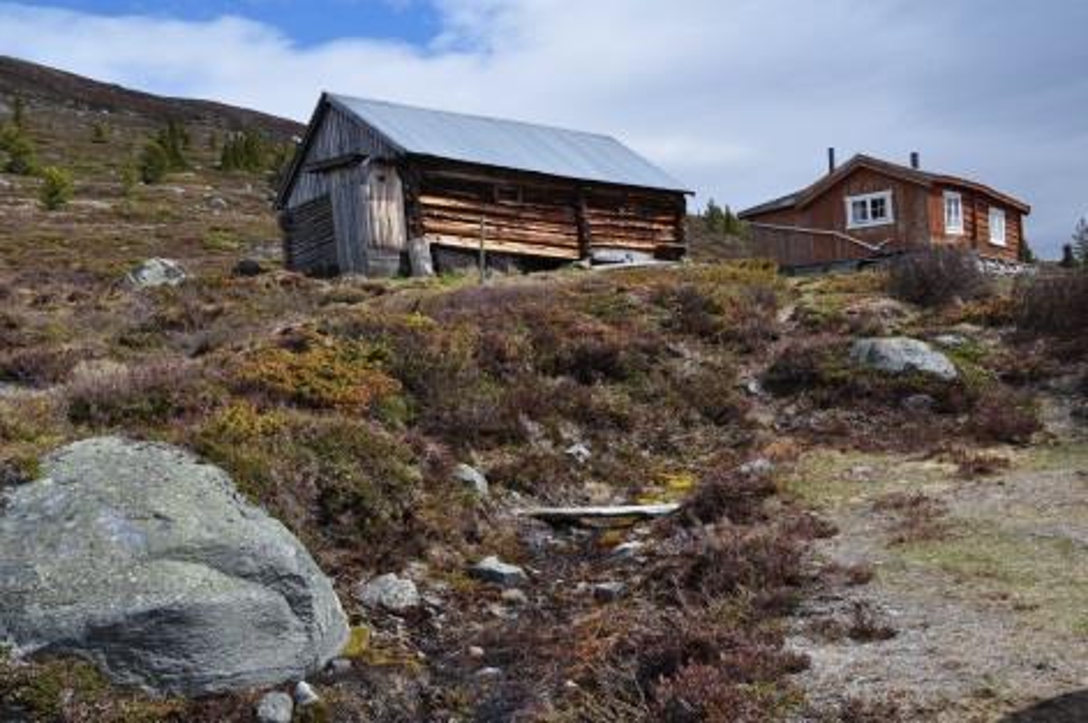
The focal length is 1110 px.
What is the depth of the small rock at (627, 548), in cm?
1085.2
